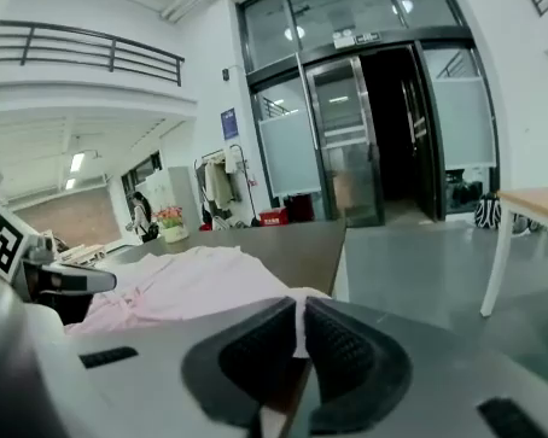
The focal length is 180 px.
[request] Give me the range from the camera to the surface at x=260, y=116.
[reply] That's 2.77 m.
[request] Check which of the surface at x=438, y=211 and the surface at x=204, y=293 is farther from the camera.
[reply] The surface at x=438, y=211 is deeper.
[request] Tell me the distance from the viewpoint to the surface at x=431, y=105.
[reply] I'd say 1.51 m.
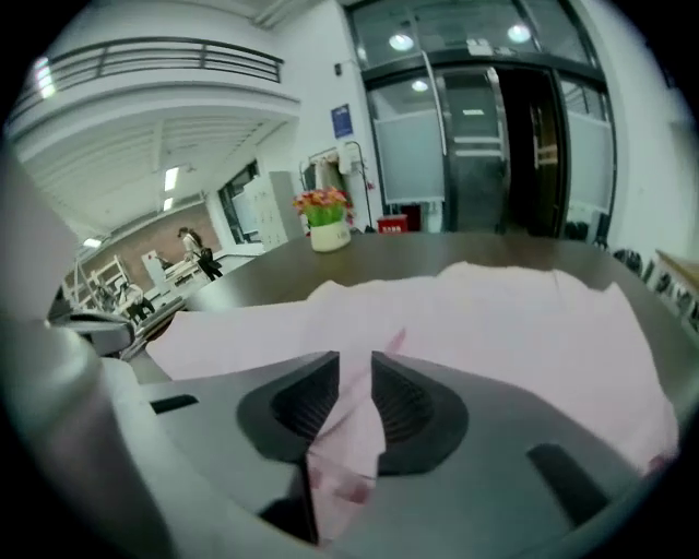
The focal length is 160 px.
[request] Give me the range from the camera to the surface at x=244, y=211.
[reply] That's 4.41 m.
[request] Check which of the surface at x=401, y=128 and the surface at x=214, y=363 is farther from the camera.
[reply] The surface at x=401, y=128 is deeper.
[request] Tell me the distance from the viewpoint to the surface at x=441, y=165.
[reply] I'd say 1.76 m.
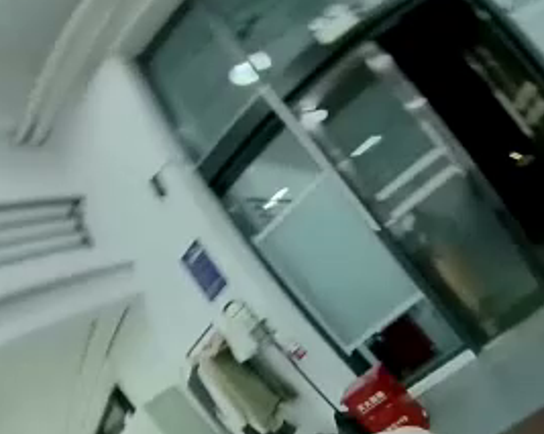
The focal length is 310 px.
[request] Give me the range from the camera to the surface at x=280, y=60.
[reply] That's 2.73 m.
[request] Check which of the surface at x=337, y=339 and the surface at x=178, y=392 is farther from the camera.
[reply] The surface at x=178, y=392 is deeper.
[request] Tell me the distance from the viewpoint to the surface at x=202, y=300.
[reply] I'd say 2.67 m.
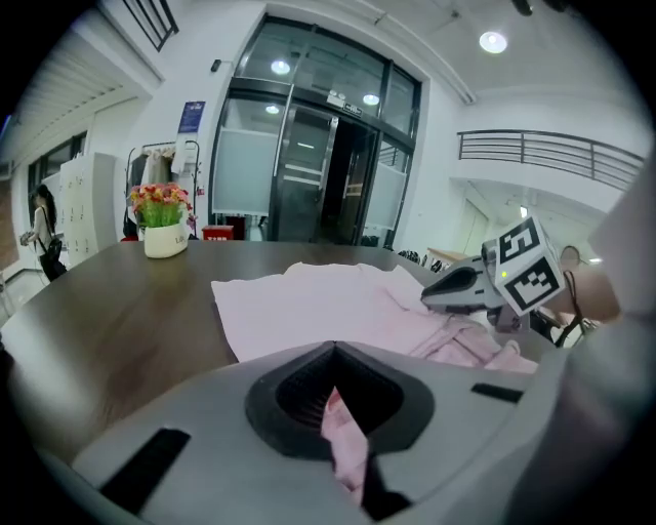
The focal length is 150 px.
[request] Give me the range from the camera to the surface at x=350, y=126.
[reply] That's 2.14 m.
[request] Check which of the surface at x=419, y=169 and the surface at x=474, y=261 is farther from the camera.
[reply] The surface at x=419, y=169 is deeper.
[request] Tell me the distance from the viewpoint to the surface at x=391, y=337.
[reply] I'd say 0.19 m.
